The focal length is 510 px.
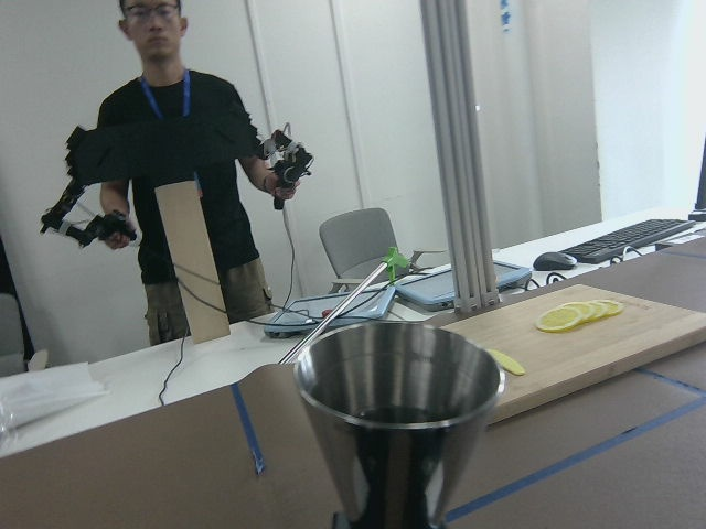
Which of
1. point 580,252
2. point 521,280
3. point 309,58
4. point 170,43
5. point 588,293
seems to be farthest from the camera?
point 309,58

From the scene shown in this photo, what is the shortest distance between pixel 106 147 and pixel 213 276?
0.380 meters

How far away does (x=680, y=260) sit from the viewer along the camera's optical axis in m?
0.871

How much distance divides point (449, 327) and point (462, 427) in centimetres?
54.9

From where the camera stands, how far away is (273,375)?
0.714m

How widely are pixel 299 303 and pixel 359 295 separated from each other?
168 mm

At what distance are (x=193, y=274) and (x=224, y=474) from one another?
822 millimetres

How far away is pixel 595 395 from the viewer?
511 millimetres

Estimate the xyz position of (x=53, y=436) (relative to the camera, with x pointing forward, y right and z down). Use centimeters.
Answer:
(91.5, -53.7, 30.4)

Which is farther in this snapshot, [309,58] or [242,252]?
[309,58]

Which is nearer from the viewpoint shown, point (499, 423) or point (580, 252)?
point (499, 423)

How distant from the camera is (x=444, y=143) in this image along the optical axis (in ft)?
2.461

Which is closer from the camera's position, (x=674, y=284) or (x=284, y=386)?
(x=284, y=386)

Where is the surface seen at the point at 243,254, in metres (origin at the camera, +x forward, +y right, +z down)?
(1.695, -0.364, -0.044)

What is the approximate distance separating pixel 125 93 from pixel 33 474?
1331mm

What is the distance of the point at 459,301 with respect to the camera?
2.637 feet

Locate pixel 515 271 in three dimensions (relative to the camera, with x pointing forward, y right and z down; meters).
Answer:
(1.258, 0.397, 0.011)

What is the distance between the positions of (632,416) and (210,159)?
1046 mm

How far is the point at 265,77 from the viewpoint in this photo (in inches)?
99.06

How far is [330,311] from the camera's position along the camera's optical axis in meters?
1.158

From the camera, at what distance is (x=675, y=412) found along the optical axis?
0.458 meters

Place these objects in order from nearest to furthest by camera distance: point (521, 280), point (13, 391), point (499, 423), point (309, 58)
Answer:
point (499, 423), point (13, 391), point (521, 280), point (309, 58)

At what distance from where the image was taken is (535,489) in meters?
0.398
